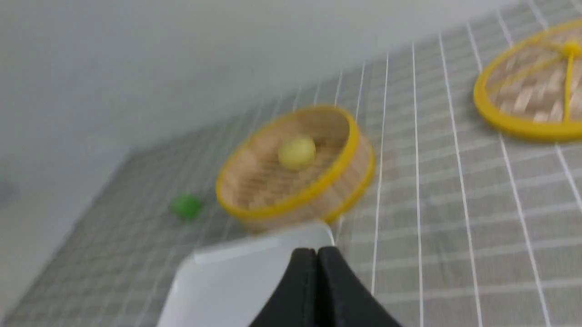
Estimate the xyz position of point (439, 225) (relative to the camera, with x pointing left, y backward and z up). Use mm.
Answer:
(-146, -408, -57)

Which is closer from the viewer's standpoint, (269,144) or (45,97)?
(269,144)

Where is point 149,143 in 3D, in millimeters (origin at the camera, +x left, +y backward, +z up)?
(347, -1015, 58)

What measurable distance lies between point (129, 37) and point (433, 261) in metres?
0.70

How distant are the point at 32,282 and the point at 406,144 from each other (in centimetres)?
74.8

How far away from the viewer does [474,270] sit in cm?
35.6

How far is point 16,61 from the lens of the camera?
33.89 inches

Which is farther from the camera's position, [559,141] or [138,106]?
[138,106]

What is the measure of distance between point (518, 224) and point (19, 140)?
111.7cm

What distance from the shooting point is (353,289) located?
87 mm

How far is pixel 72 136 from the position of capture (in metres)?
1.02

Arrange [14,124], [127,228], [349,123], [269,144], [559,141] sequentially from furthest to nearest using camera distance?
1. [14,124]
2. [127,228]
3. [269,144]
4. [349,123]
5. [559,141]

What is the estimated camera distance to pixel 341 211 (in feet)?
1.58

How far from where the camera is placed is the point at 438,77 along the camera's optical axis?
588 millimetres

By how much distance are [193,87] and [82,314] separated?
1.546 ft

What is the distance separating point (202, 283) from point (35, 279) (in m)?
0.48

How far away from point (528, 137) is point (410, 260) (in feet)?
0.56

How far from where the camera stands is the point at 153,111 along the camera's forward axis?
93.2 centimetres

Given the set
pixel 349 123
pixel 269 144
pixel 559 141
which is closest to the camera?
pixel 559 141

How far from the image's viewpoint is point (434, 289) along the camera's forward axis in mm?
364

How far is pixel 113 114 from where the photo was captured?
0.95 meters

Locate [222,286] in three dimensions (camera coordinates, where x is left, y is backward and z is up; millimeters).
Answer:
(86, -518, -151)

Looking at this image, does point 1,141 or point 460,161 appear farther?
point 1,141
